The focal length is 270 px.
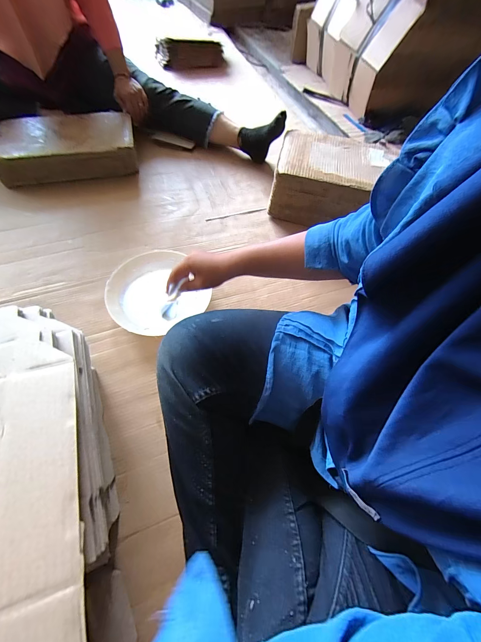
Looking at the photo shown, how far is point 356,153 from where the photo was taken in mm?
719

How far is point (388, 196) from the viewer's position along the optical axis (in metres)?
0.231

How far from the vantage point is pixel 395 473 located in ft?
0.645

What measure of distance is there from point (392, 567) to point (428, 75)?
1.545m

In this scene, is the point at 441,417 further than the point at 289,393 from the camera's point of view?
No

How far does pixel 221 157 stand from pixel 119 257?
1.789ft

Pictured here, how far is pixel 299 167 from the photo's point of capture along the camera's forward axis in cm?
65.6

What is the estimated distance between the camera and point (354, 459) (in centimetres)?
26.8

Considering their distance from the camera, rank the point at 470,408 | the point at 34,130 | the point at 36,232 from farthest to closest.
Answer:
the point at 34,130
the point at 36,232
the point at 470,408

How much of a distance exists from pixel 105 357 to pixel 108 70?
0.972 metres

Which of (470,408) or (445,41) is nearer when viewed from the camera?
(470,408)

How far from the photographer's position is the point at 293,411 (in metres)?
0.380

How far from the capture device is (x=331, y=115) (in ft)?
3.842

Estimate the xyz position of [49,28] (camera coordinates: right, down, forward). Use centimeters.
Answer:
(-57.5, -88.4, 72.7)

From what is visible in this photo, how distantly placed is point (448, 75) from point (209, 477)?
159.9cm

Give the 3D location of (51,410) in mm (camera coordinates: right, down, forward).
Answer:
(-194, 89, 280)

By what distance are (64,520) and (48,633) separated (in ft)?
0.222

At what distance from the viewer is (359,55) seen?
1044 millimetres

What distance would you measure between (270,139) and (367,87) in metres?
0.745

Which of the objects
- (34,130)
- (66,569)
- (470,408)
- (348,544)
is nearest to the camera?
(470,408)

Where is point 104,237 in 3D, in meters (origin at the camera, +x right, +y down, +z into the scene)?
(-0.358, -0.225, 0.685)

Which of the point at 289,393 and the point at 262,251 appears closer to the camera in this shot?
the point at 289,393

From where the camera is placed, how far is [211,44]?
1.240 metres
